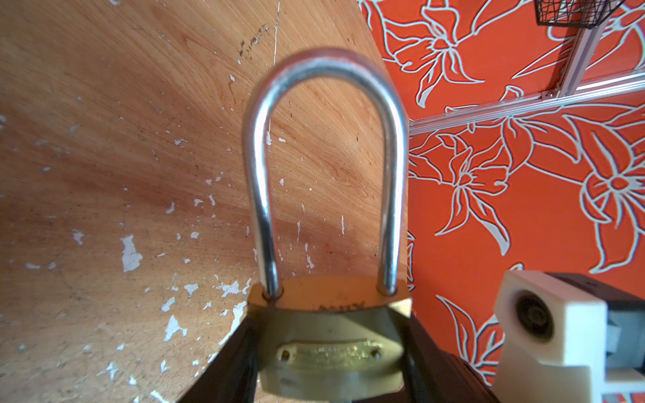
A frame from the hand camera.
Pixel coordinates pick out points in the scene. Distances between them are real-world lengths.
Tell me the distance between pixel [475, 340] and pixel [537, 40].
26.6 in

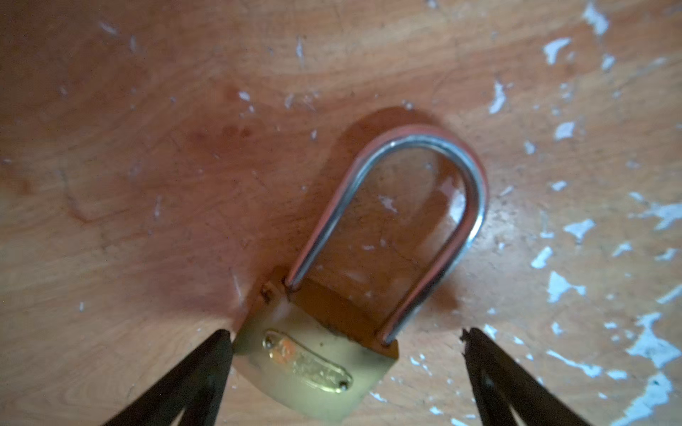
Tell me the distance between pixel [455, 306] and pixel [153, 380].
6.0 in

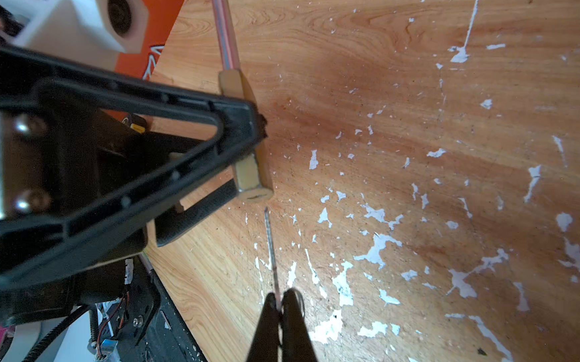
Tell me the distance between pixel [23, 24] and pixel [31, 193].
4.1 in

